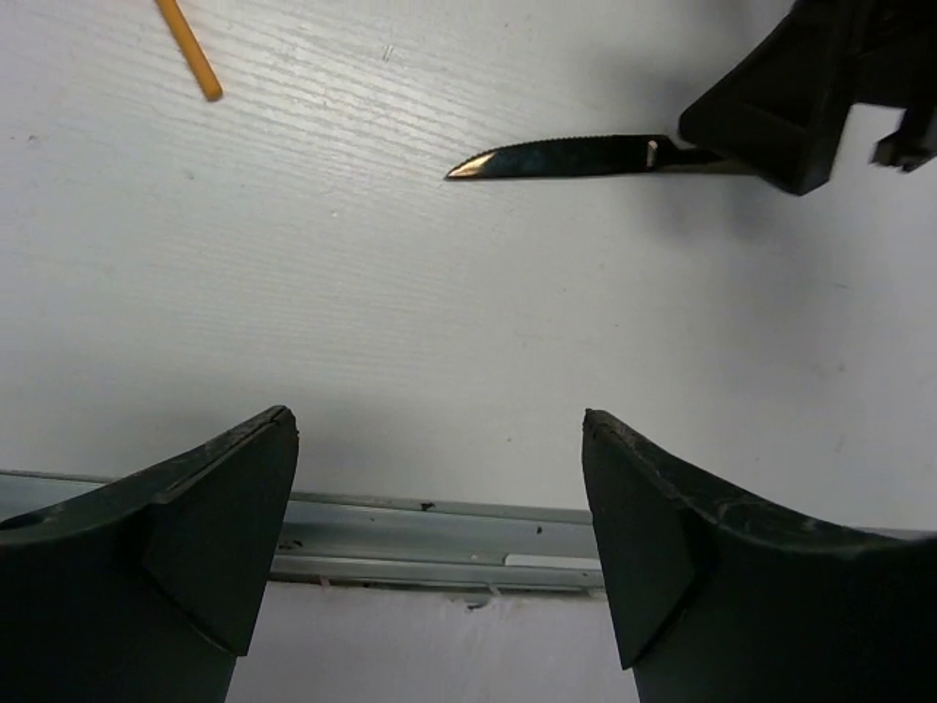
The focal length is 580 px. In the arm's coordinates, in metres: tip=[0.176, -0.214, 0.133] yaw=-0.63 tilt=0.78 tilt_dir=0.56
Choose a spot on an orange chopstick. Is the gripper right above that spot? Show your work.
Orange chopstick: at (191, 51)
Spot straight below the gripper: (355, 348)
Error right in the image: about -0.062 m
Error up in the image: about 0.122 m
Image right, in the arm's axes = (cos(yaw), sin(yaw)) = (cos(-0.63), sin(-0.63)) = (0.808, -0.589)
Image up, in the arm's axes = (-sin(yaw), cos(yaw)) = (0.589, 0.808)
Move = error right * image right + error up * image up = -0.062 * (0.808, -0.589) + 0.122 * (0.589, 0.808) = (0.022, 0.135) m
New position = tip + move = (0.176, -0.214) + (0.022, 0.135) = (0.198, -0.079) m
Distance to move = sqrt(0.022^2 + 0.135^2) = 0.137 m
Lined up (within 0.02 m)? 0.137 >= 0.02, so no
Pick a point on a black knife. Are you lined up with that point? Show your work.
Black knife: at (564, 157)
Spot straight below the gripper: (355, 348)
Error right in the image: about 0.102 m
Error up in the image: about 0.089 m
Image right, in the arm's axes = (cos(yaw), sin(yaw)) = (cos(-0.63), sin(-0.63)) = (0.808, -0.589)
Image up, in the arm's axes = (-sin(yaw), cos(yaw)) = (0.589, 0.808)
Move = error right * image right + error up * image up = 0.102 * (0.808, -0.589) + 0.089 * (0.589, 0.808) = (0.135, 0.012) m
New position = tip + move = (0.176, -0.214) + (0.135, 0.012) = (0.311, -0.202) m
Distance to move = sqrt(0.135^2 + 0.012^2) = 0.136 m
Lined up (within 0.02 m)? 0.136 >= 0.02, so no
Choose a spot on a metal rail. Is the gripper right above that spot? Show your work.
Metal rail: at (439, 520)
Spot straight below the gripper: (355, 348)
Error right in the image: about 0.041 m
Error up in the image: about -0.094 m
Image right, in the arm's axes = (cos(yaw), sin(yaw)) = (cos(-0.63), sin(-0.63)) = (0.808, -0.589)
Image up, in the arm's axes = (-sin(yaw), cos(yaw)) = (0.589, 0.808)
Move = error right * image right + error up * image up = 0.041 * (0.808, -0.589) + (-0.094) * (0.589, 0.808) = (-0.022, -0.100) m
New position = tip + move = (0.176, -0.214) + (-0.022, -0.100) = (0.154, -0.314) m
Distance to move = sqrt((-0.022)^2 + (-0.100)^2) = 0.102 m
Lined up (within 0.02 m)? 0.102 >= 0.02, so no
